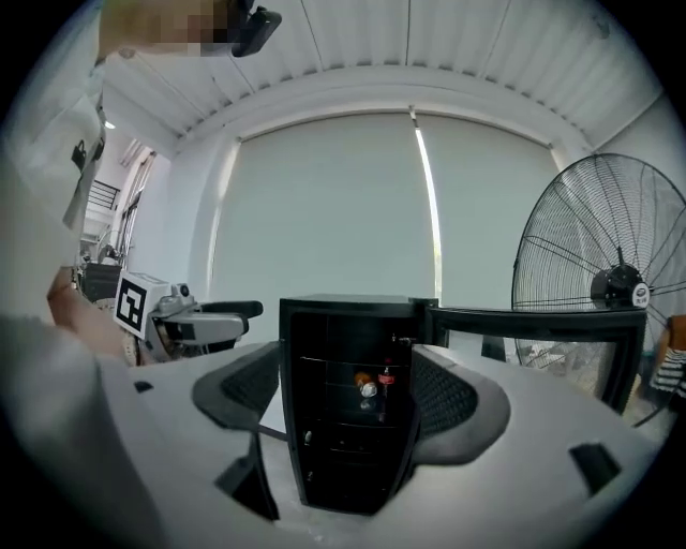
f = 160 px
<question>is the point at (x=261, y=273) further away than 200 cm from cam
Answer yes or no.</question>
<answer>no</answer>
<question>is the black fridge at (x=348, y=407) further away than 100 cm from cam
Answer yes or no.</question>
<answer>no</answer>
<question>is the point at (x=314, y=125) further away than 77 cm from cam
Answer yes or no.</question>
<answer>yes</answer>
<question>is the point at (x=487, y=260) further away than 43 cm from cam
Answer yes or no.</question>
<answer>yes</answer>
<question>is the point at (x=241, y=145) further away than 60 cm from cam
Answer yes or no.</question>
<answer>yes</answer>
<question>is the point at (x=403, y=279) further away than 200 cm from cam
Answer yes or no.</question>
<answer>no</answer>
